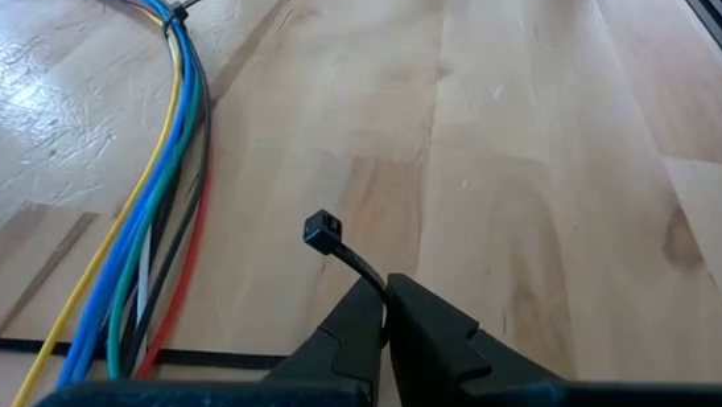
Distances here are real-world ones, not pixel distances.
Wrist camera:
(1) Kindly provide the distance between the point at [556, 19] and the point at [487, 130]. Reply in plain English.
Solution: A straight line from the point at [556, 19] to the point at [487, 130] would be 11.8 centimetres long.
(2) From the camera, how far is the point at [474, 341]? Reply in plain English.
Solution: Along the camera's viewing axis, the point at [474, 341] is 6.9 centimetres out.
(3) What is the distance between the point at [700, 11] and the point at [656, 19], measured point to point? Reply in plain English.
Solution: The Euclidean distance from the point at [700, 11] to the point at [656, 19] measures 3.2 centimetres.
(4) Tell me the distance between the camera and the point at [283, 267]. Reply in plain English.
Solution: The depth of the point at [283, 267] is 12.5 centimetres.
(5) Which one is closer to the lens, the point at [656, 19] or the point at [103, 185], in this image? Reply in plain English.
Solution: The point at [656, 19] and the point at [103, 185] differ in depth, and the closer of them is the point at [103, 185].
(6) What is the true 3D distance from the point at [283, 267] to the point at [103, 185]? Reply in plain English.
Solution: A straight line from the point at [283, 267] to the point at [103, 185] would be 7.3 centimetres long.
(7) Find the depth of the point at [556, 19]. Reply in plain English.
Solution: The depth at the point at [556, 19] is 24.7 centimetres.
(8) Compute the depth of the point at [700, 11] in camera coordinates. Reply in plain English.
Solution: The estimated depth of the point at [700, 11] from the camera is 26.0 centimetres.
